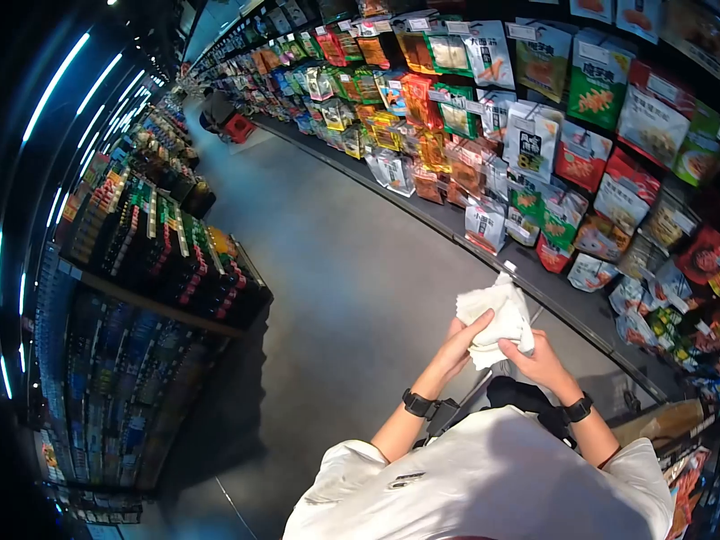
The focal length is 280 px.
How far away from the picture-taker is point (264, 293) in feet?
7.07

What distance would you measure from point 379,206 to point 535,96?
135.2cm

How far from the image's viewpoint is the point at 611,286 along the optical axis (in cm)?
96.6

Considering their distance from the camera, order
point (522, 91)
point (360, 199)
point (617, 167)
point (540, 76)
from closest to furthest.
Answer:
point (617, 167), point (540, 76), point (522, 91), point (360, 199)

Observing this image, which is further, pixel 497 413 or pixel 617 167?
pixel 617 167

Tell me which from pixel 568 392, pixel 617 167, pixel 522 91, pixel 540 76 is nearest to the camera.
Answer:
pixel 568 392

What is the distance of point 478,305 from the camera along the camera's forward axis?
17.17 inches

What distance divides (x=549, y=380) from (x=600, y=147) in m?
0.71

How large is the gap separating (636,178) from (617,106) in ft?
0.68

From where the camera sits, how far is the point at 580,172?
2.139ft

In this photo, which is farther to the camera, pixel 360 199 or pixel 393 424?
pixel 360 199

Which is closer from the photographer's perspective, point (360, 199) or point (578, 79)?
point (578, 79)

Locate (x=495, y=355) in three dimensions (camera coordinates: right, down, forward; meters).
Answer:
(0.209, 0.135, 0.381)

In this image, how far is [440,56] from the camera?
0.71 metres

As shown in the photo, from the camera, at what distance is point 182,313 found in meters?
1.82

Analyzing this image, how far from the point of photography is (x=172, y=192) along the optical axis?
2810 mm

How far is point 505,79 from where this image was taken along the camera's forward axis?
0.62 metres

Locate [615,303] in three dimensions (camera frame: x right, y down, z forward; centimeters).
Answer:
(124.8, 16.1, 92.2)

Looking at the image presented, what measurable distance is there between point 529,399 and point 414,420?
315 millimetres

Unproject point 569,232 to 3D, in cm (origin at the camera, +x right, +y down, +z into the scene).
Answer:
(80.9, -15.8, 84.7)

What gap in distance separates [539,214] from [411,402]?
1.02 metres

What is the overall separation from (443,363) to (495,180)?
97.0cm

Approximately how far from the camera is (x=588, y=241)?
839mm
